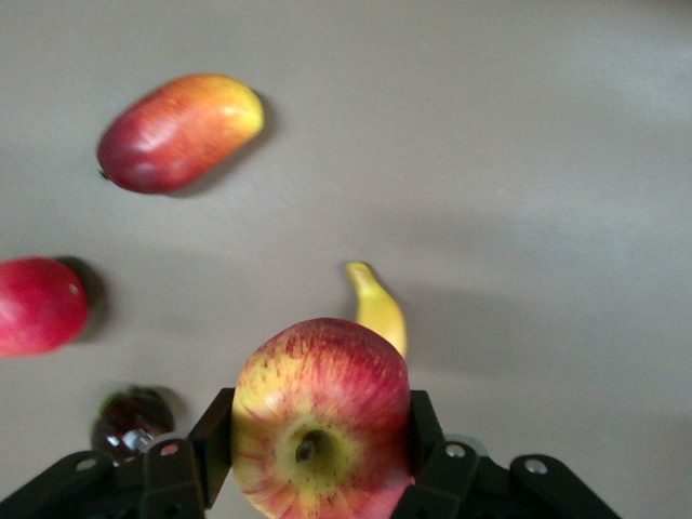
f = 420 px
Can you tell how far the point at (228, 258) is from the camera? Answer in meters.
0.344 m
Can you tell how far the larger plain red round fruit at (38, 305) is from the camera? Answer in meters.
0.291 m
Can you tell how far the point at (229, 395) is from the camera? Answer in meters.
0.150 m
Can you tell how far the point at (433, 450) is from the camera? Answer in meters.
0.119 m
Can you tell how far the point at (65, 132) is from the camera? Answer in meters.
0.330 m
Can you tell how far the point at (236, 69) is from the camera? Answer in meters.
0.325 m
